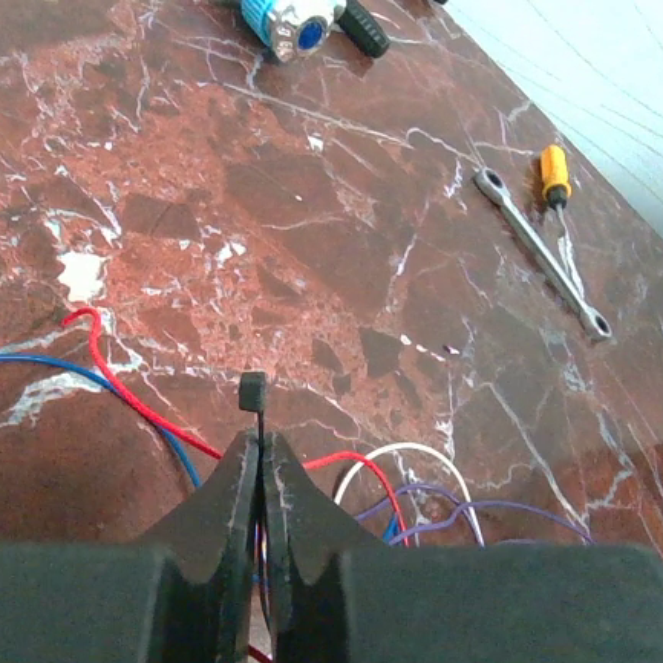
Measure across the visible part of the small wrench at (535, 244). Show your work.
Physical size ≈ 13.6 cm
Endpoints: (480, 170), (606, 339)
Size in the image = √((606 − 480)² + (339 − 170)²) = 211 px
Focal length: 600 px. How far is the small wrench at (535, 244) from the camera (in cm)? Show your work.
Distance = focal length × physical size ÷ size in the image = 600 × 13.6 ÷ 211 = 38.7 cm
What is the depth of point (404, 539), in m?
0.21
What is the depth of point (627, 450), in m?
0.33
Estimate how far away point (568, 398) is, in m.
0.33
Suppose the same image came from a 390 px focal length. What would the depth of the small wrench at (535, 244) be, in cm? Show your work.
Distance = focal length × physical size ÷ size in the image = 390 × 13.6 ÷ 211 = 25.1 cm
